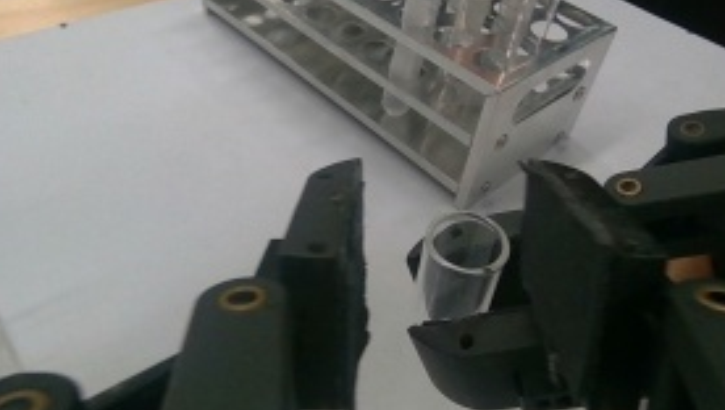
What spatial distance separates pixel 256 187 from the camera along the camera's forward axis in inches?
11.31

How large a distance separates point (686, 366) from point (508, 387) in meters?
0.050

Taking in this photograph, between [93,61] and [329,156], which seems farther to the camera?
[93,61]

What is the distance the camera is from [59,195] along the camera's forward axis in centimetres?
27.4

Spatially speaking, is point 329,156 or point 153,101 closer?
point 329,156

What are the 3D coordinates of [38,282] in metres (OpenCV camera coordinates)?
(-0.133, 0.032, 0.239)

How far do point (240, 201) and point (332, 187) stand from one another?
19.0 cm

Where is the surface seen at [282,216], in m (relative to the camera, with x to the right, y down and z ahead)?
(-0.038, 0.006, 0.275)

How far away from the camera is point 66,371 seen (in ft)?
0.700

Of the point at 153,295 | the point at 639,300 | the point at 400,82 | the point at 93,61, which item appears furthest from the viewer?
the point at 93,61

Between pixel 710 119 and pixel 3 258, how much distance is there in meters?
0.264

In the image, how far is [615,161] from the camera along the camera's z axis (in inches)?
12.78

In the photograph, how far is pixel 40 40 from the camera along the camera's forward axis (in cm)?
36.1

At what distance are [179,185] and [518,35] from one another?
7.06 inches

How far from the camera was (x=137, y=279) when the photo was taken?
0.244 m

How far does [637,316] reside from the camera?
7.2cm

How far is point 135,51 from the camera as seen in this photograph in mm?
362
